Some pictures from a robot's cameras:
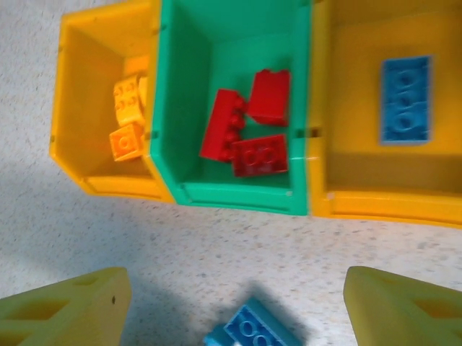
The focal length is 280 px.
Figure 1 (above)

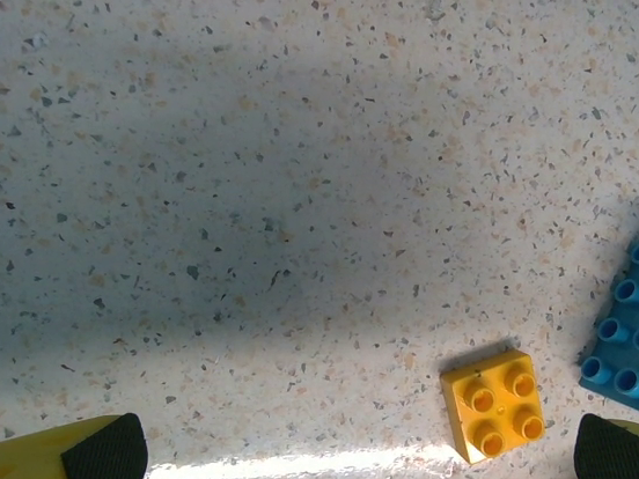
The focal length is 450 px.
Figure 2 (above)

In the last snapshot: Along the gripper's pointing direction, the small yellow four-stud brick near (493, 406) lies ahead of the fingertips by 48 millimeters.
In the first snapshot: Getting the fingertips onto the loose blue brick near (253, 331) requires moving 16 millimeters to the right, 155 millimeters down and 89 millimeters forward.
